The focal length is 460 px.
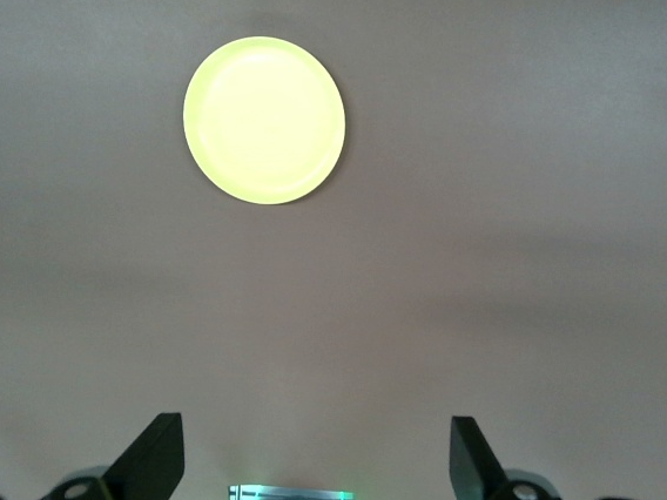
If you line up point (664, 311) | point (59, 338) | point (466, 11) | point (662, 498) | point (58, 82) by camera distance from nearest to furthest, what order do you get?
1. point (466, 11)
2. point (58, 82)
3. point (664, 311)
4. point (59, 338)
5. point (662, 498)

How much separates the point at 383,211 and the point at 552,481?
0.506 m

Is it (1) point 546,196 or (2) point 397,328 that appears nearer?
(1) point 546,196

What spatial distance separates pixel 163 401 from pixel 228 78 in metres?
0.456

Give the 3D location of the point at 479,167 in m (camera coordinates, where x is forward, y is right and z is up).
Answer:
(0.552, 0.179, 0.101)

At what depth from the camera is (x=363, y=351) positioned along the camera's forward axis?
2.059 ft

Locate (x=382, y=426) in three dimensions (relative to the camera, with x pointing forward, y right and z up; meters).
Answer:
(0.661, 0.072, -0.261)

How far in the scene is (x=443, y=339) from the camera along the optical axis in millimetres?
618

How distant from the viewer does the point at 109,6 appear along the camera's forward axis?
519 mm

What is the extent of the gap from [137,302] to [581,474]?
70.7 cm

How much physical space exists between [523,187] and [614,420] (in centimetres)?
38.8

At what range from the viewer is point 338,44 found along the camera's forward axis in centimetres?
52.0

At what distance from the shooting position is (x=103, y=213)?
0.585 meters

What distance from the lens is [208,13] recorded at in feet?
1.696

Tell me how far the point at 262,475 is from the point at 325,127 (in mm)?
526

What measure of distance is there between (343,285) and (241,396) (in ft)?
0.739

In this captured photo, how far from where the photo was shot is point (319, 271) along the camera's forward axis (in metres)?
0.597

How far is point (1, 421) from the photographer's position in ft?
2.230

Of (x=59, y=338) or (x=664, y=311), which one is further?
(x=59, y=338)

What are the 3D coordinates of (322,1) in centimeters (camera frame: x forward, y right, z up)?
(50.9, -1.2, 27.5)

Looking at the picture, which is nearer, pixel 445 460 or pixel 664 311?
pixel 664 311

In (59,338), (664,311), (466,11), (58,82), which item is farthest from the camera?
(59,338)

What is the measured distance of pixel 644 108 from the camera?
0.526 m
